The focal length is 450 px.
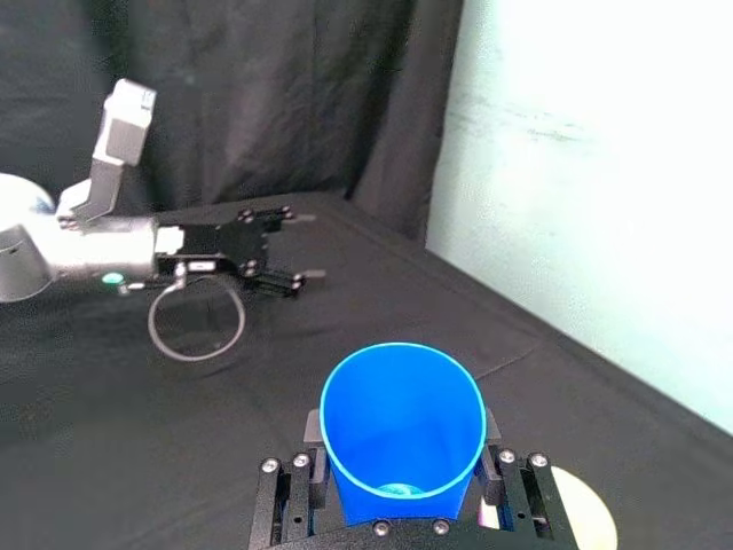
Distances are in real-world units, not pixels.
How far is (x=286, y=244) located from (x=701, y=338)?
0.62m

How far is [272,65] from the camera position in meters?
0.76

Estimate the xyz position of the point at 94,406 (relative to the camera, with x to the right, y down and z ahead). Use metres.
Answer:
(-0.246, 0.110, 0.397)

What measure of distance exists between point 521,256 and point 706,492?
0.58 metres

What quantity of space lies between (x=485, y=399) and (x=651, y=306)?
0.42 meters

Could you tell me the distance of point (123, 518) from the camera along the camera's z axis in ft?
1.02

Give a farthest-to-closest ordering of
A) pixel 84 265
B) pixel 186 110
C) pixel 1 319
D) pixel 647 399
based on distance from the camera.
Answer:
pixel 186 110 → pixel 1 319 → pixel 647 399 → pixel 84 265

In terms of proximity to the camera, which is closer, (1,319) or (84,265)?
(84,265)

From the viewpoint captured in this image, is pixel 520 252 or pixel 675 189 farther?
pixel 520 252

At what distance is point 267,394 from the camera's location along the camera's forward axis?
0.42 meters

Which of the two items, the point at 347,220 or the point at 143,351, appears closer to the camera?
the point at 143,351

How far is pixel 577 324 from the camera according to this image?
32.18 inches

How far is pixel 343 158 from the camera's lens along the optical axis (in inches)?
35.44

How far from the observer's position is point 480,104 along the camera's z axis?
895 mm

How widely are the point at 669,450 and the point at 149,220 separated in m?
0.50

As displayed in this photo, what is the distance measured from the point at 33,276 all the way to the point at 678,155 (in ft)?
2.52

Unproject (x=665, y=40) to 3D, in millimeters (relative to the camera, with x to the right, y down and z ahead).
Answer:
(397, -325, 601)

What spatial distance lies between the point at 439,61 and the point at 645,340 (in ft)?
1.99

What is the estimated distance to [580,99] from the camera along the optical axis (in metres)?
0.72

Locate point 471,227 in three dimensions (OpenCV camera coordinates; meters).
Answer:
(0.221, -0.121, 0.994)

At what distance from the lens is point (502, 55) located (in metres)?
0.83

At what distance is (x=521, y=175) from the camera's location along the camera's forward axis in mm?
850

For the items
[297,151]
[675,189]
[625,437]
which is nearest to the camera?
[625,437]
